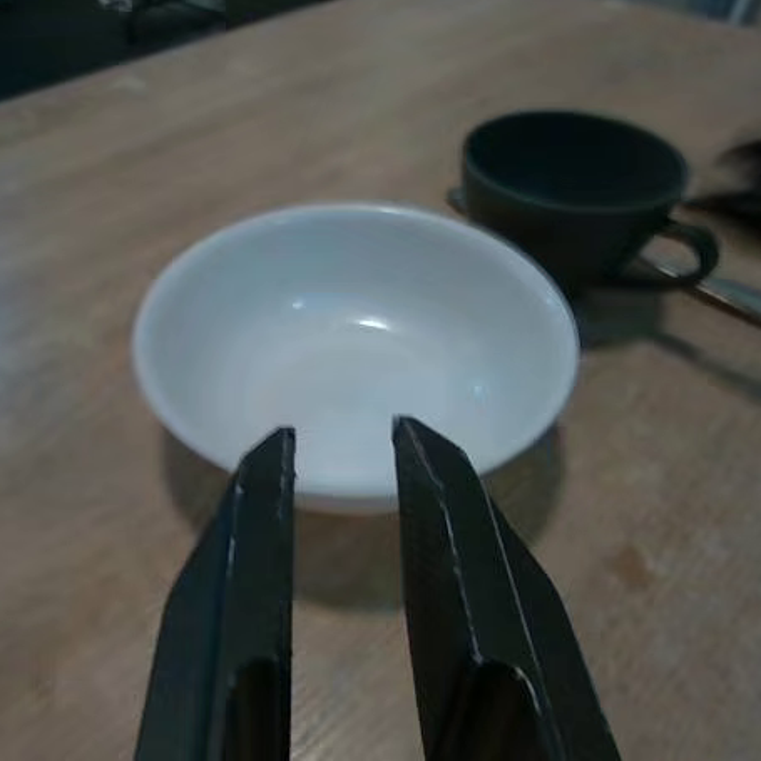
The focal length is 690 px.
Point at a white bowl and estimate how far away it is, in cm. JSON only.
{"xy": [330, 318], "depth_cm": 30.0}
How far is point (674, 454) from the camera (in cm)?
25.5
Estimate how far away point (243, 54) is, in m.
0.59
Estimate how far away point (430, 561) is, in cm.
8.2
